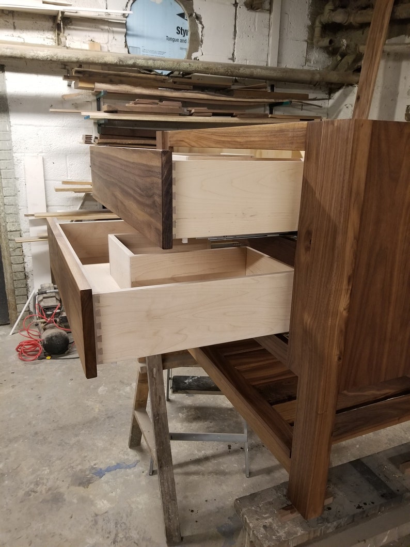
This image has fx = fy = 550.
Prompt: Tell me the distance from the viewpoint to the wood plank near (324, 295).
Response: Approx. 113.5 centimeters.

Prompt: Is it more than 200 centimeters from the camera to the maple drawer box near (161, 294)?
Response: No.

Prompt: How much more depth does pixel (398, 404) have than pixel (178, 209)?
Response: Approx. 17.3 centimeters.

